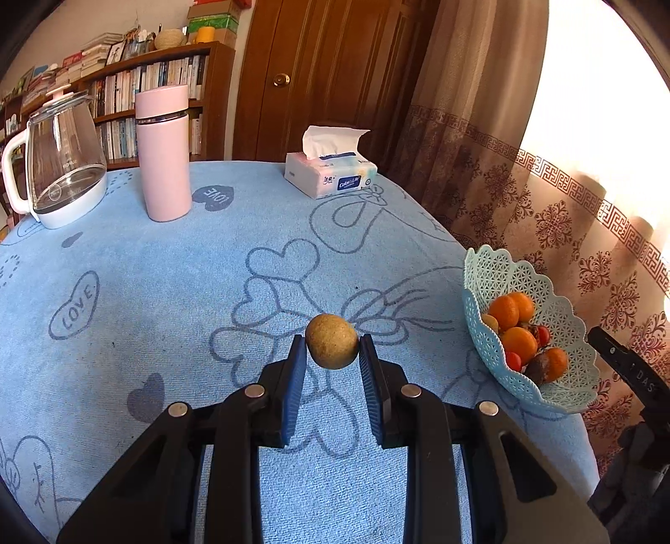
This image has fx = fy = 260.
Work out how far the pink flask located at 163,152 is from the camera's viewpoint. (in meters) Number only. 0.211
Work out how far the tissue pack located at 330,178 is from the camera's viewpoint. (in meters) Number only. 0.355
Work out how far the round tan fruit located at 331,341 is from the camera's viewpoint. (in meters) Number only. 0.112
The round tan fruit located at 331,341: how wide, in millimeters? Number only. 24
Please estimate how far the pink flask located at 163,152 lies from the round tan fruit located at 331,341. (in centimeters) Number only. 26.3
